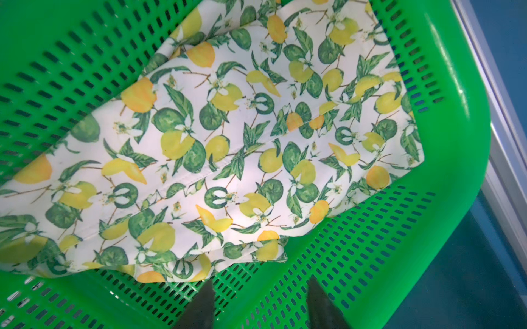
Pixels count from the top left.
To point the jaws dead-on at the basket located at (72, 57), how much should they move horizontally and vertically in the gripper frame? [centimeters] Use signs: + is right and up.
-12.7, 9.6
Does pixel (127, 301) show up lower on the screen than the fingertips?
yes
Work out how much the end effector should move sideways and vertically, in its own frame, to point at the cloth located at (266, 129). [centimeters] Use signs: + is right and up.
0.5, 4.5
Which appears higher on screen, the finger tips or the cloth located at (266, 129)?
the cloth located at (266, 129)
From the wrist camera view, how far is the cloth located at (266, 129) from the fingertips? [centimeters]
10.9
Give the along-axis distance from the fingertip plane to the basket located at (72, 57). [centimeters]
8.1
